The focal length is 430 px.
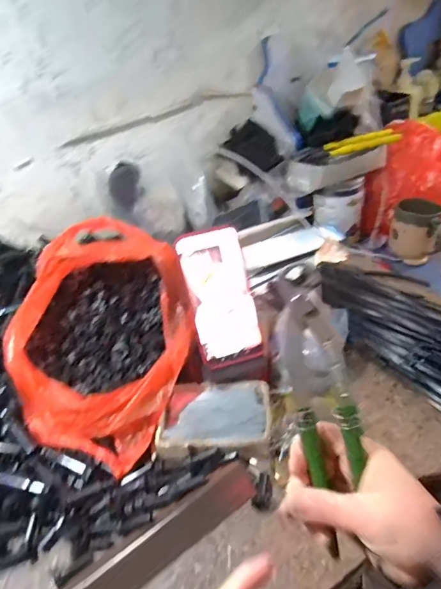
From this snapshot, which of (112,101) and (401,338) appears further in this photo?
(112,101)

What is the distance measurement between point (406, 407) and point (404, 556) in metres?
0.286

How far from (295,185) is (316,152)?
7.4 centimetres

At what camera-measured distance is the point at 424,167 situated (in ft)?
2.692

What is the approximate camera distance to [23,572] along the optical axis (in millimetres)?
422

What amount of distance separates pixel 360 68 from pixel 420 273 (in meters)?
0.399

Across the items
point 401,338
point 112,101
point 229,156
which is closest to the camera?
point 401,338

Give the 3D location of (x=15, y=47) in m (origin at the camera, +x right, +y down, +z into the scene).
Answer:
(-0.298, -0.357, 0.617)

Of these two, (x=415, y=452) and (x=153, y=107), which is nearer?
(x=415, y=452)

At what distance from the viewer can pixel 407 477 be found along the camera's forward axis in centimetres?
26.3

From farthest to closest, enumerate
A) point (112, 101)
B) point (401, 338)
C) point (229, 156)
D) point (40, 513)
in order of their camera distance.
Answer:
point (229, 156)
point (112, 101)
point (401, 338)
point (40, 513)

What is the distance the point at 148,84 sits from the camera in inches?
28.78

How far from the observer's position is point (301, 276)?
69.2cm

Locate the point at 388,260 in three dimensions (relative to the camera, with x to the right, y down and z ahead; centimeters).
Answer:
(31.8, -6.5, 80.9)

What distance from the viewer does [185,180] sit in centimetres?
70.1

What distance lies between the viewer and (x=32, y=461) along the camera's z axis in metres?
0.474

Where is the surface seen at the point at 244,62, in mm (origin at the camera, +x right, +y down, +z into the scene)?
(46, -449, 826)

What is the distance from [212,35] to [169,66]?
4.15 inches

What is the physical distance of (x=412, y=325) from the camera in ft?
1.869

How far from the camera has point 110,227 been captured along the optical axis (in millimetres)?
560

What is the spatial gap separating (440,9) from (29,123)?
0.926 metres

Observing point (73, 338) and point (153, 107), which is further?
point (153, 107)

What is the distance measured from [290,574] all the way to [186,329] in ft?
0.889
